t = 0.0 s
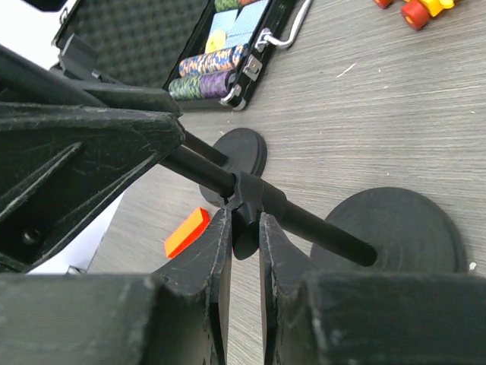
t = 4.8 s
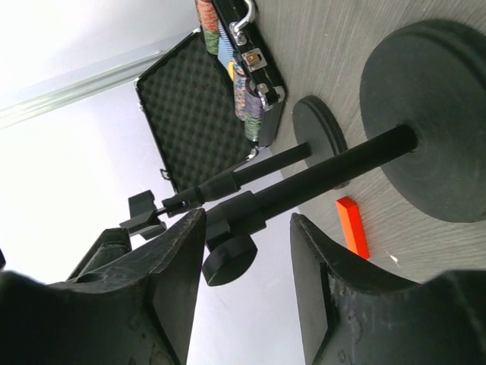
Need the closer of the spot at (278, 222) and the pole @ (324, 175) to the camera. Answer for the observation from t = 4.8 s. the pole @ (324, 175)
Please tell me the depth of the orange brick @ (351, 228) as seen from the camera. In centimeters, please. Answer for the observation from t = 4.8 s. 35.9 centimetres
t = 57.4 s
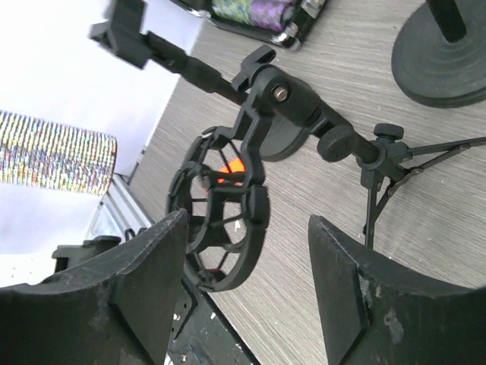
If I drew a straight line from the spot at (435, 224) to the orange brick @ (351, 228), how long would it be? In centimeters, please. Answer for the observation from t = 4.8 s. 13.4 centimetres
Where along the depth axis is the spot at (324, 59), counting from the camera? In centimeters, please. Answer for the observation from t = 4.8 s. 28.9 centimetres
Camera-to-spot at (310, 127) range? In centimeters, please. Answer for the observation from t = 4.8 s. 34.4 centimetres
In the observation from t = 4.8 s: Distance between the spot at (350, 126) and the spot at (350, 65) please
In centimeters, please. 5.9 centimetres
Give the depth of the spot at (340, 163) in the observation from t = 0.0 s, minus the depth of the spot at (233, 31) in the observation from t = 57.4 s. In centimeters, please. -17.8 centimetres
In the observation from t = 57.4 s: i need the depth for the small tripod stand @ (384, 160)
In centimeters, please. 22.6 centimetres
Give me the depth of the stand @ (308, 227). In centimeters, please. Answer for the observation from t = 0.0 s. 18.0 centimetres
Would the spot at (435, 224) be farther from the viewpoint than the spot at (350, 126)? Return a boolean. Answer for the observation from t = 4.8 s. false
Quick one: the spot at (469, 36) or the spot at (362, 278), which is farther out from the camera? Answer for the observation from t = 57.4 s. the spot at (469, 36)
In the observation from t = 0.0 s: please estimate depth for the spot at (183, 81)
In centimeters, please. 54.5 centimetres
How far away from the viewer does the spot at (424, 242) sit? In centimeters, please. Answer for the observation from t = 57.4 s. 26.3 centimetres
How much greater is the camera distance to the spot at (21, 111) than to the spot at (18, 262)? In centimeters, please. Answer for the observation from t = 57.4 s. 14.4 centimetres
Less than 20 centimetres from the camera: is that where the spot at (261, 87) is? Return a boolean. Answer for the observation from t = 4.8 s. false
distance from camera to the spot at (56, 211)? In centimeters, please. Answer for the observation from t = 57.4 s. 68.7 centimetres
